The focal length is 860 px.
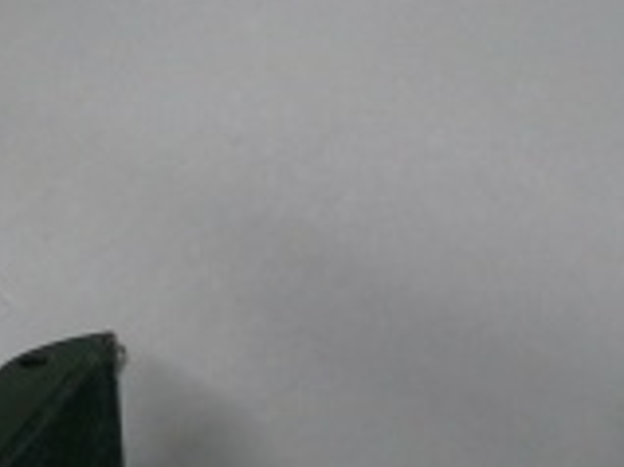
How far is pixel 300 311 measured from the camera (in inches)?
4.55

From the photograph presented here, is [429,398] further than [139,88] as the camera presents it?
No

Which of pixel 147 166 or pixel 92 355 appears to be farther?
pixel 147 166

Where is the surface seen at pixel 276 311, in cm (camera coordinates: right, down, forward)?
(-0.5, 1.1, 11.6)

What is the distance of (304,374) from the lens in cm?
11.0

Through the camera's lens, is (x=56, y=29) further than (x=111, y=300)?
Yes

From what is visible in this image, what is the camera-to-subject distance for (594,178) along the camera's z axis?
0.127m

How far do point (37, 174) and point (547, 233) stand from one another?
7.6 centimetres

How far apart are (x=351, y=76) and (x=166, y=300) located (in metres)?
0.049

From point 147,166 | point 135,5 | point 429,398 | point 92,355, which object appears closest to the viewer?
point 92,355

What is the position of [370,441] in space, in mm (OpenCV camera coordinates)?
(7, 26, 104)

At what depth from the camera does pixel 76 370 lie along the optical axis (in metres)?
0.077

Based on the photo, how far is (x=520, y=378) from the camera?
0.355 ft

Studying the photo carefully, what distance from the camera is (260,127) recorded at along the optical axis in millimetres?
135

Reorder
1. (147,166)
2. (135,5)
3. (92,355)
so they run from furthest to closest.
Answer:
(135,5) > (147,166) > (92,355)

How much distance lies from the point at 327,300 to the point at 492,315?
0.022 metres

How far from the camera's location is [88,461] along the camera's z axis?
7.8cm

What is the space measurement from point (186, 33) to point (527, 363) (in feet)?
0.262

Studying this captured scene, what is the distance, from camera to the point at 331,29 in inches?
5.80

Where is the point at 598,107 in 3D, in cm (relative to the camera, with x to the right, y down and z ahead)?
(4.5, -2.0, 13.5)

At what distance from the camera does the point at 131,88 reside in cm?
14.1

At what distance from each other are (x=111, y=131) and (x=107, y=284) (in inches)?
1.11

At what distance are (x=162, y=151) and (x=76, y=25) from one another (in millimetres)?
33
